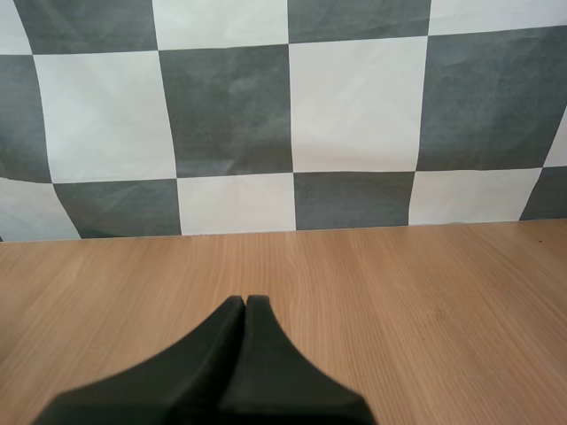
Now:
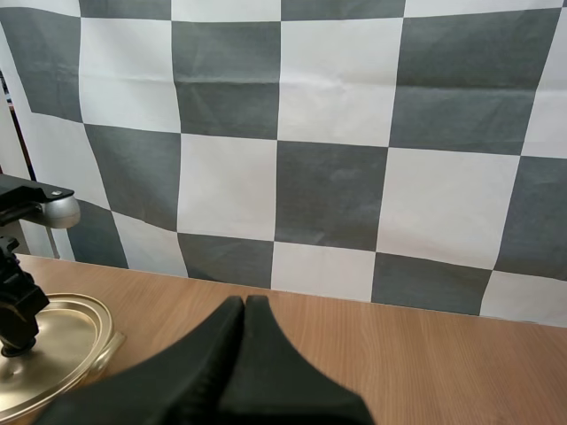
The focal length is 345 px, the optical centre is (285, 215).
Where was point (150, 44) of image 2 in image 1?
out of view
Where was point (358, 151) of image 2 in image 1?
[255, 54]
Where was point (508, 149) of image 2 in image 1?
[415, 29]
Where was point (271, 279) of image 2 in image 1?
[180, 223]
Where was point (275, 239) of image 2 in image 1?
[178, 175]
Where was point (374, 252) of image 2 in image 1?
[291, 173]
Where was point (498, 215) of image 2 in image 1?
[413, 108]
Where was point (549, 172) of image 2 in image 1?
[457, 51]
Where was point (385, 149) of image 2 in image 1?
[286, 46]
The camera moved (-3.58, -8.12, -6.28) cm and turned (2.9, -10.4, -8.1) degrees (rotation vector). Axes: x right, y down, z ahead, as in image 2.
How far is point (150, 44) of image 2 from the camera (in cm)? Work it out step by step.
Same point in image 1: out of view, so can't triangulate
Depth ≈ 49.0 cm
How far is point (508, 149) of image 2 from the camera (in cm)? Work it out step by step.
Same point in image 1: (415, 29)
Lens distortion: small
Corrected for the turn = (415, 29) rotated by (-2.9, 10.4, 8.1) degrees = (515, 60)
Parallax in y = 60 - 149 = -89 px
Pixels from centre = 60 - 215 = -155 px
Depth = (focal length * move down - pixels from centre * move ahead) / parallax = (345 * (-8.12) - (-155) * (-6.28)) / (-89) = (-2801.4 - 973.4) / (-89) = -3774.8 / (-89) = 42.4 cm
